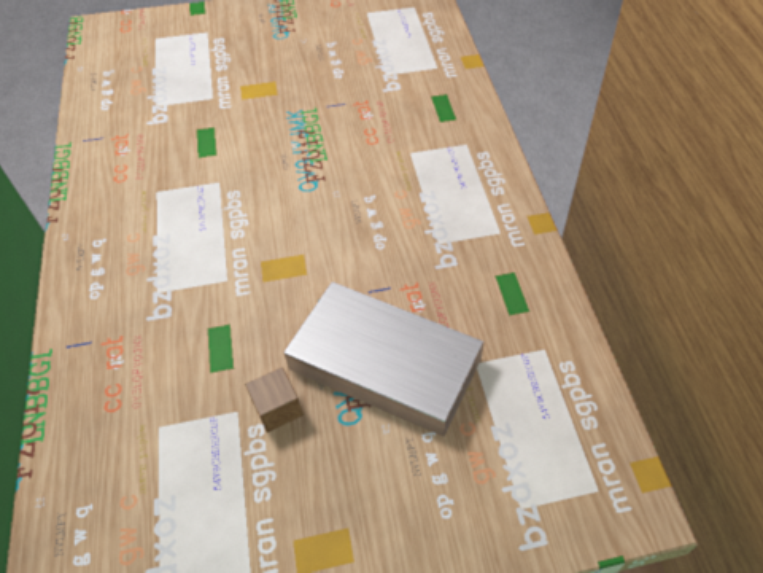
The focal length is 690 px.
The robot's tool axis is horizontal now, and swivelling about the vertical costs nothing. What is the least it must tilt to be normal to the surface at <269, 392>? 90 degrees
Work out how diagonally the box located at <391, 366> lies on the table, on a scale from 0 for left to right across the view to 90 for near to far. 27 degrees
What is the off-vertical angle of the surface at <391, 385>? 90 degrees
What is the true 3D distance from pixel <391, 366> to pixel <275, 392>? 10 centimetres
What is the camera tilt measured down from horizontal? 54 degrees
